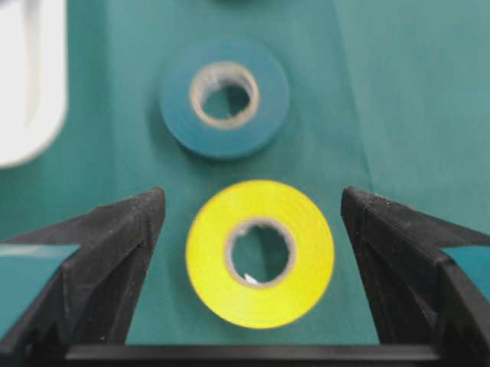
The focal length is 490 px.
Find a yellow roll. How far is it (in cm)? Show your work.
Pixel: (307, 283)
Endpoints: (259, 180), (259, 328)
Size in the image = 328 - 180 = 148 px
True size ~ 7.5 cm
Depth = focal length * true size / size in the image = 490 * 7.5 / 148 = 24.8 cm
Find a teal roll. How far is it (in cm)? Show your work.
Pixel: (179, 106)
Endpoints: (159, 100), (289, 100)
Size in the image = 289 - 159 = 130 px
True size ~ 7.2 cm
Depth = focal length * true size / size in the image = 490 * 7.2 / 130 = 27.1 cm
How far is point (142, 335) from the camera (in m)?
0.258
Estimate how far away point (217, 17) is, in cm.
30.1
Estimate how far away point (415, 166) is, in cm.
27.2
